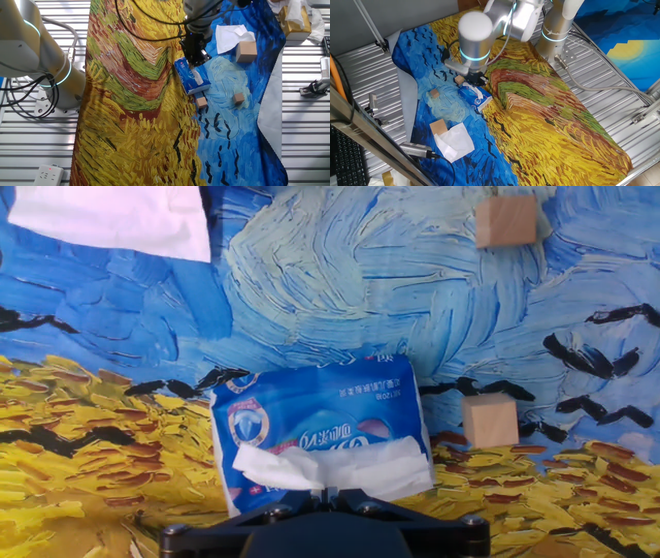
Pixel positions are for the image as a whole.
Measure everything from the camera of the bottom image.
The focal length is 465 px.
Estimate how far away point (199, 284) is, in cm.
33.2
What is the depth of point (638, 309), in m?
0.333
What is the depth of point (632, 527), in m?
0.358
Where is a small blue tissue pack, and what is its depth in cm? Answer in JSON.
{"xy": [321, 419], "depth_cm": 29.9}
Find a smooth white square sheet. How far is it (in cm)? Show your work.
Location: (113, 216)
Opposite edges: (11, 224), (206, 224)
Apparent span = 206 - 11 = 195 px
True span: about 13.8 cm
Distance from the camera = focal length * true span / apparent span = 465 * 13.8 / 195 = 32.9 cm
